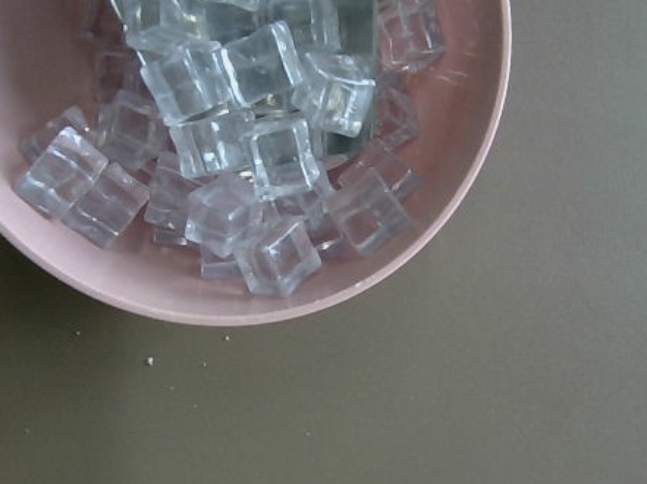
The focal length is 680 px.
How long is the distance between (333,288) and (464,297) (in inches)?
4.75

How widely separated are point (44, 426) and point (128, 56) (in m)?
0.175

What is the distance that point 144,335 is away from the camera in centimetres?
32.4

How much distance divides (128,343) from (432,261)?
0.505 feet

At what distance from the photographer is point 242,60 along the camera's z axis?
0.786 feet

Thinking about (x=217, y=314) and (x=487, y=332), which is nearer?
(x=217, y=314)

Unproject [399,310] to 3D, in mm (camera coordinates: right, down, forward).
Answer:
(38, 34, 340)

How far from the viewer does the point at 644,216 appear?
35.5cm

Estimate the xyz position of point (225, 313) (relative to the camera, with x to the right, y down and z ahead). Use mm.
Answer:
(-35, 25, 239)

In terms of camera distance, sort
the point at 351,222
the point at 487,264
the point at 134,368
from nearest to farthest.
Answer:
the point at 351,222 → the point at 134,368 → the point at 487,264

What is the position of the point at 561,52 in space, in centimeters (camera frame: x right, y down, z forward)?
(12.1, -9.7, 34.8)

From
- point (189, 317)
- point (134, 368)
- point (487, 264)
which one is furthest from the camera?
point (487, 264)

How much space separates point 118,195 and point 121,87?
0.053 meters

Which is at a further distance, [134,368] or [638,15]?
[638,15]

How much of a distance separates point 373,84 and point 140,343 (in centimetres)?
16.9

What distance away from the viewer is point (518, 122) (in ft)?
1.135

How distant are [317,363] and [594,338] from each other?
5.76 inches

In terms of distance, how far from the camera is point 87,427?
32.1 centimetres

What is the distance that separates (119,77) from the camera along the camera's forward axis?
0.950 ft

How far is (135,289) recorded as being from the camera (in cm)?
24.2

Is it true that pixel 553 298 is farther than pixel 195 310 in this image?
Yes

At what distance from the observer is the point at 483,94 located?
0.255 m

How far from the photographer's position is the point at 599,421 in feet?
1.161
